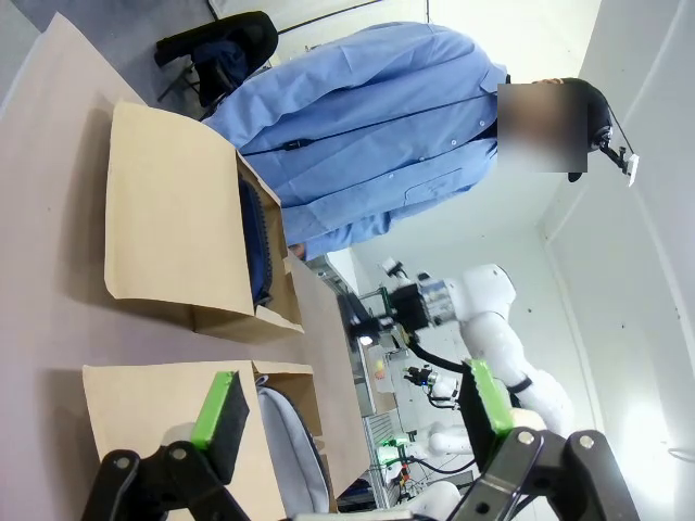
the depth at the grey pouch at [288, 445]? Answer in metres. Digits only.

0.41

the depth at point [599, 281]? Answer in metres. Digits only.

3.28

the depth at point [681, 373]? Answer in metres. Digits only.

2.13

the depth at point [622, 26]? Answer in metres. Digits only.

2.02

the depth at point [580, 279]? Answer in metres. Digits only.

3.66

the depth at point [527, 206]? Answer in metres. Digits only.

4.00

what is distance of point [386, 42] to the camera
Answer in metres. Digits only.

0.62

